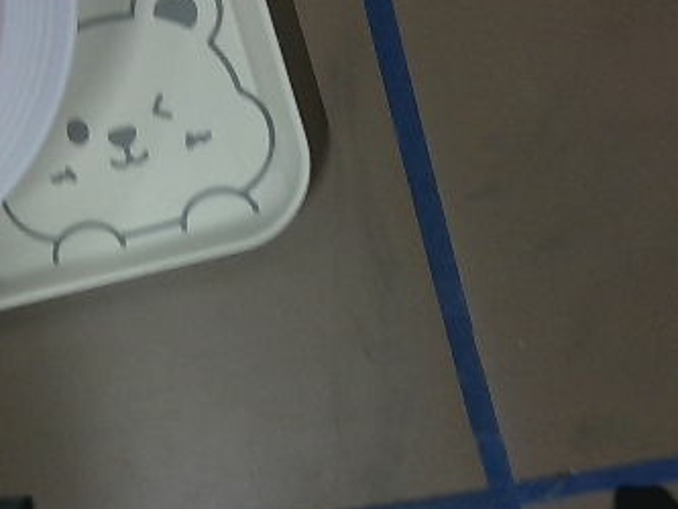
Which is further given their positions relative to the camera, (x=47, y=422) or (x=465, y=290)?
(x=47, y=422)

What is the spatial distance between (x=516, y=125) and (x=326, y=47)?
74mm

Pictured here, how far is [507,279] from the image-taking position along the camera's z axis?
36.1cm

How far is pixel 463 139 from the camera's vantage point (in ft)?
1.15

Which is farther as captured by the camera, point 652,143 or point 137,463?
point 137,463

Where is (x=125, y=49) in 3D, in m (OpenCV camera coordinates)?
(-0.081, -0.078, 0.351)

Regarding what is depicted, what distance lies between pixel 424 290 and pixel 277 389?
0.233ft

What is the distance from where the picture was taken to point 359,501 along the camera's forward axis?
1.275ft

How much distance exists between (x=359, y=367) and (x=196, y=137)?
0.358 feet

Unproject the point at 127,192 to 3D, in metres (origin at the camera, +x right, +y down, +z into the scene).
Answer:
(-0.083, -0.024, 0.365)

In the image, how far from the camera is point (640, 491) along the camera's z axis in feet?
0.49

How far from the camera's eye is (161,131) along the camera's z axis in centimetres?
35.8

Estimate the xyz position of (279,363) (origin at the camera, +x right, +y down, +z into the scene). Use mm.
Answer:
(-23, 43, 378)

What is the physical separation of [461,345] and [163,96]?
0.483 feet

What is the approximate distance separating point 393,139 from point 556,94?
6.0 cm

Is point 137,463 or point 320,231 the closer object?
point 320,231

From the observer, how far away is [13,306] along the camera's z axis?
383 mm

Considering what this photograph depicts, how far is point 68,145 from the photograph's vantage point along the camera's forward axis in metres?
0.36

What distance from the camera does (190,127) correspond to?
1.169 feet

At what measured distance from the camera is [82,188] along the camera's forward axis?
0.37m

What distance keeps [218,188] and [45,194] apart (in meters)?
0.07
